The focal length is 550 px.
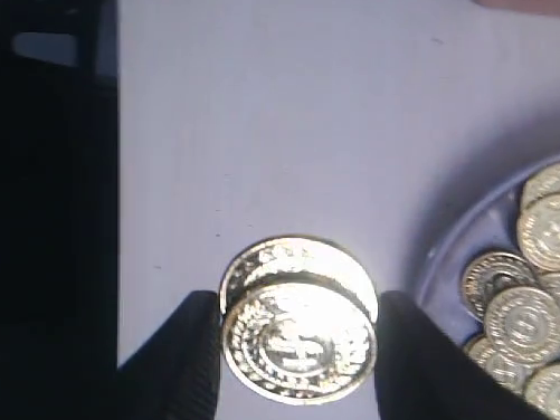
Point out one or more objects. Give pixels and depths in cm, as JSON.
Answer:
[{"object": "plate", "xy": [447, 257], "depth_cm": 24.9}, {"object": "gold coin", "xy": [299, 347], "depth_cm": 11.6}]

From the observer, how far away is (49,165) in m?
0.296

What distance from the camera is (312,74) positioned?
0.262 meters

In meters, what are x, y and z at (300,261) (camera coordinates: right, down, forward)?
(0.004, 0.011, 0.114)

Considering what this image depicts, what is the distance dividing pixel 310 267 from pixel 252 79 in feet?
0.567

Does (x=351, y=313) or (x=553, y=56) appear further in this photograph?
(x=553, y=56)

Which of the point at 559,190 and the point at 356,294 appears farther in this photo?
the point at 559,190

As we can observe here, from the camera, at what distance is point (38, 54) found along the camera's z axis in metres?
0.292

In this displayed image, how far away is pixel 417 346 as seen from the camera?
0.092m

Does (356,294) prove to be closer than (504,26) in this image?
Yes

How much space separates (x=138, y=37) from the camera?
0.916ft

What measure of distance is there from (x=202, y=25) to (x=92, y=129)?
8.0 cm

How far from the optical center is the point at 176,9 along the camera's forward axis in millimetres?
274

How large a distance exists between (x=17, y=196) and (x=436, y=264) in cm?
21.9

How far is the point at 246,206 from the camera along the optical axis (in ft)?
0.889

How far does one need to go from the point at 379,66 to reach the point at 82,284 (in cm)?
19.0

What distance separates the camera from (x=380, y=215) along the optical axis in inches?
10.16

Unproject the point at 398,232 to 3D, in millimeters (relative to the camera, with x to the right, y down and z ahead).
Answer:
(55, 11, 257)
